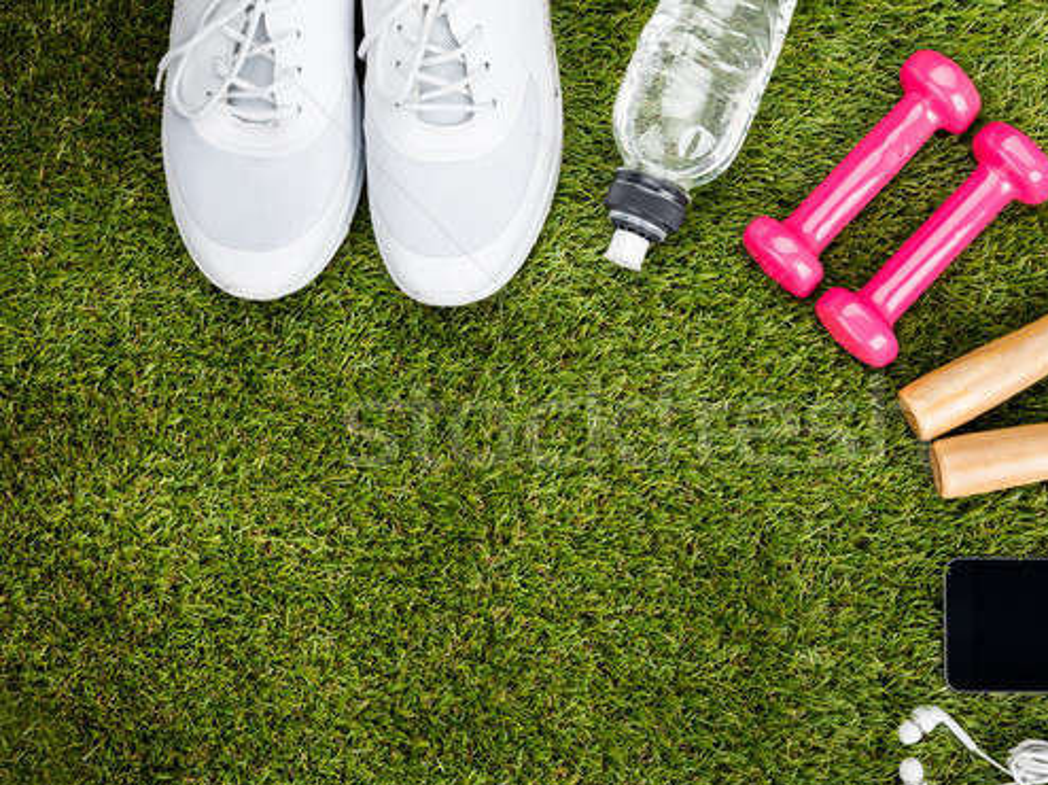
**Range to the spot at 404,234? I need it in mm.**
757 millimeters.

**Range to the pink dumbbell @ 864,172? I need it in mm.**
754 millimeters.

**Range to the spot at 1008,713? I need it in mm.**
782 millimeters.

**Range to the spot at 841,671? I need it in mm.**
790 millimeters.

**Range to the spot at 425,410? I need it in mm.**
802 millimeters.

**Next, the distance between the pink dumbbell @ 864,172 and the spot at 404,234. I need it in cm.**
24.2 centimeters.

